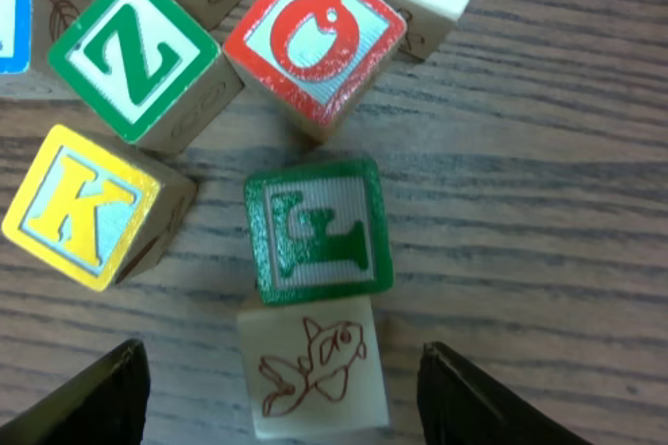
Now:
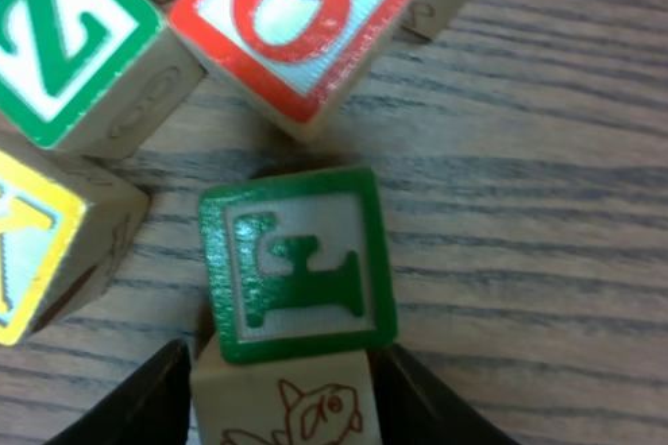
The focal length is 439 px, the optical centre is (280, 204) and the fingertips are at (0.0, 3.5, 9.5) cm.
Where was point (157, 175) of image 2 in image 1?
[202, 168]
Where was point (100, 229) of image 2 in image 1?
[165, 207]
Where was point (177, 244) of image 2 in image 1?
[218, 224]
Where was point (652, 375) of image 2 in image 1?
[605, 333]
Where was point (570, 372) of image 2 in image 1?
[538, 331]
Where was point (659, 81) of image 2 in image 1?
[609, 94]
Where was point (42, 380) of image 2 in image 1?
[106, 335]
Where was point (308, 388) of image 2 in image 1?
[326, 324]
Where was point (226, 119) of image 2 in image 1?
[259, 123]
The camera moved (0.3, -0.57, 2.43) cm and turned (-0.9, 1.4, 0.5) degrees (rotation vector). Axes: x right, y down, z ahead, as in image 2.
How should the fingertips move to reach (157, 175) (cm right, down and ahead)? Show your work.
Match in image 1: (202, 168)
Lens distortion: small
Without the rotation = (202, 168) rotated by (0.9, -1.4, -0.5) degrees = (190, 162)
Parallax in x = 190 − 157 = 33 px
Pixels from centre = 190 − 280 = -90 px
Depth = (focal length × move right − pixels from centre × move ahead) / parallax = (439 × 0.3 − (-90) × 2.43) / 33 = (131.7 − (-218.7)) / 33 = 350.4 / 33 = 10.6 cm
Right of the camera = (x − centre x) × depth / focal length = (157 − 280) × 10.6 / 439 = -3.0 cm
Down from the camera = (y − centre y) × depth / focal length = (175 − 204) × 10.6 / 439 = -0.7 cm
Offset = (right, down, depth) − fingertips = (-3.0, -0.7, 10.6) − (0.0, 3.5, 9.5) = (-3.0, -4.2, 1.1) cm
Is that point where the fingertips would close? no
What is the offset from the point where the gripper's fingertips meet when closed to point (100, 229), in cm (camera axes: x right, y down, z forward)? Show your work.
Match in image 1: (165, 207)
Lens distortion: small
Without the rotation = (165, 207) rotated by (0.9, -1.4, -0.5) degrees = (153, 201)
Parallax in x = 153 − 100 = 53 px
Pixels from centre = 153 − 280 = -127 px
Depth = (focal length × move right − pixels from centre × move ahead) / parallax = (439 × 0.3 − (-127) × 2.43) / 53 = (131.7 − (-308.61)) / 53 = 440.31 / 53 = 8.3 cm
Right of the camera = (x − centre x) × depth / focal length = (100 − 280) × 8.3 / 439 = -3.4 cm
Down from the camera = (y − centre y) × depth / focal length = (229 − 204) × 8.3 / 439 = 0.5 cm
Offset = (right, down, depth) − fingertips = (-3.4, 0.5, 8.3) − (0.0, 3.5, 9.5) = (-3.4, -3.0, -1.2) cm
Is that point where the fingertips would close? no
